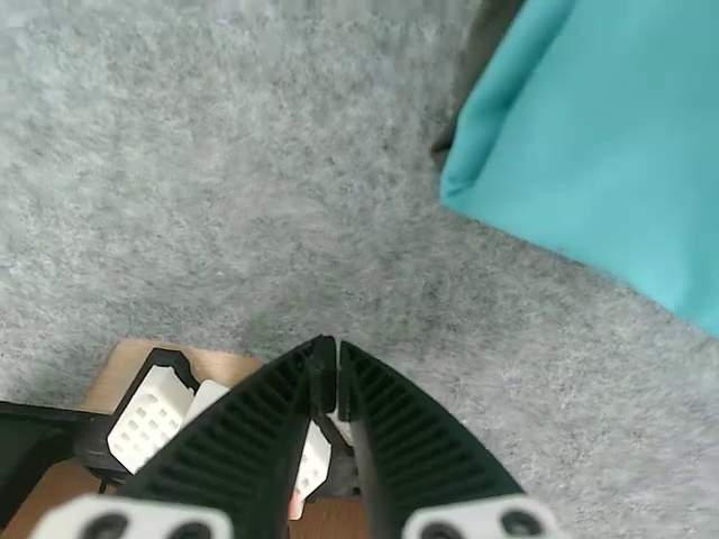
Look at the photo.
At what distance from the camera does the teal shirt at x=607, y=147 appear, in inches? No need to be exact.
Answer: 6 in
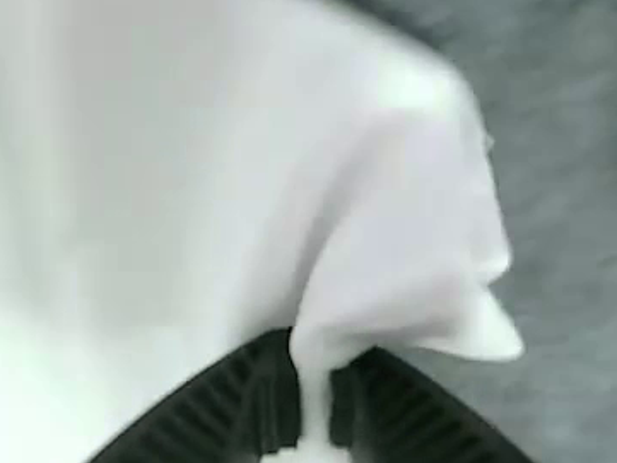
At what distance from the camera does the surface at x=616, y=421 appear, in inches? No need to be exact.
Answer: 6 in
